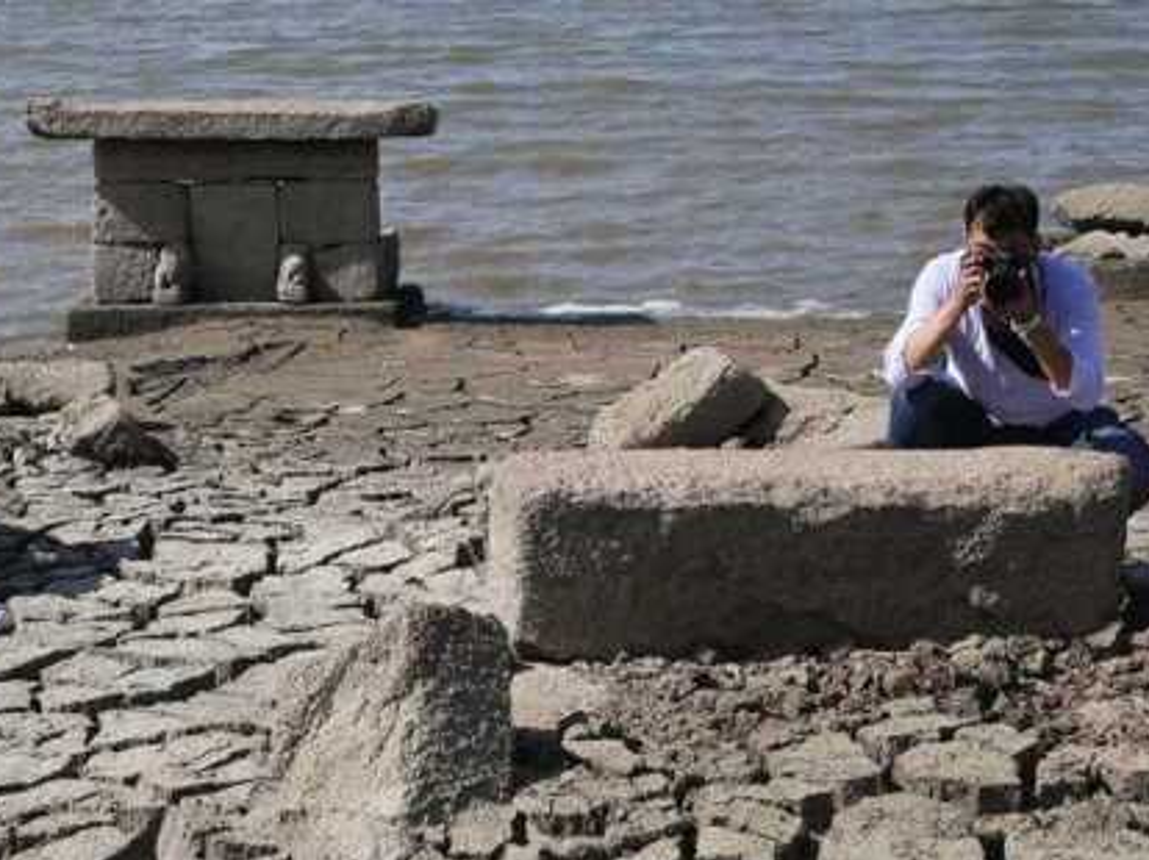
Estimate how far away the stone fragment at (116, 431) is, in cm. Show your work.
Edges: (59, 415), (179, 460)
Physical span ~ 42.2 cm
Span in the image = sqrt((179 - 59)**2 + (460 - 415)**2) = 128 px
Focal length ~ 2820 px
Distance = focal length * physical span / span in the image = 2820 * 42.2 / 128 = 929.7 cm
